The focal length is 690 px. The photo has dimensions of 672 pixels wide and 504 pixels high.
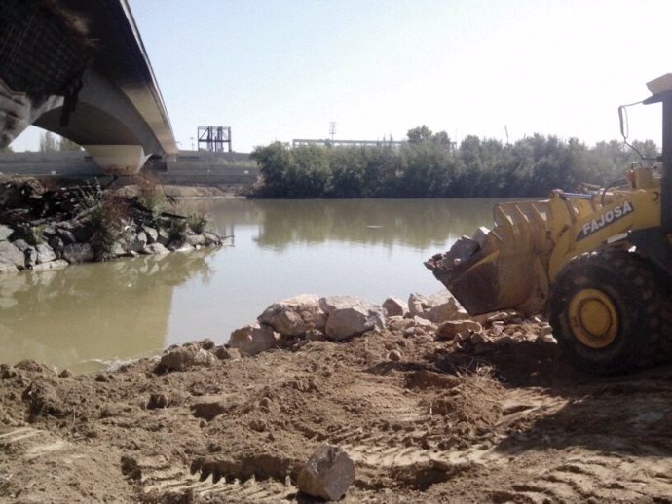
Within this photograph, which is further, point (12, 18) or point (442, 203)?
point (442, 203)

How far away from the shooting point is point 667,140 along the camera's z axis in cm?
560

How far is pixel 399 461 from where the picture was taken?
170 inches

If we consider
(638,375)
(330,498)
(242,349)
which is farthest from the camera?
(242,349)

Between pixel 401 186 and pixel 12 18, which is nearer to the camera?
pixel 12 18

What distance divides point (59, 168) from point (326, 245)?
23466mm

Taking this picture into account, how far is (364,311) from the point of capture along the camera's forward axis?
8305mm

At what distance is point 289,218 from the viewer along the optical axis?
108ft

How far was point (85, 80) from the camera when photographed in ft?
37.8

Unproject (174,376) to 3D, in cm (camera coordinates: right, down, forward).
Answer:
(-154, 118, 660)

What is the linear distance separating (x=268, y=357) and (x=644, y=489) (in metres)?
4.58

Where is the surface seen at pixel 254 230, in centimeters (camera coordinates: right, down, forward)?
(-319, -86, 2711)

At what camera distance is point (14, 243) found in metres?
17.1

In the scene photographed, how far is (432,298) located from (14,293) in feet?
27.9

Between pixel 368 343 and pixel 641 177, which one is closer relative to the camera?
pixel 641 177

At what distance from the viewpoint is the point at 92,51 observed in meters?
10.2

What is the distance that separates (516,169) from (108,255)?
3476 centimetres

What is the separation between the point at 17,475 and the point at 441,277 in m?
4.60

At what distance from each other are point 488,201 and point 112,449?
4227 centimetres

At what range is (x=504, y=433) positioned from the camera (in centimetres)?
451

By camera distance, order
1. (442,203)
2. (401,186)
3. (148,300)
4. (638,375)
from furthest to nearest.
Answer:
(401,186)
(442,203)
(148,300)
(638,375)

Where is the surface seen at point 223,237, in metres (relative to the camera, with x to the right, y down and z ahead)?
(-3.78, -0.47, 23.27)

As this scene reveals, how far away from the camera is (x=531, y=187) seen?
153ft
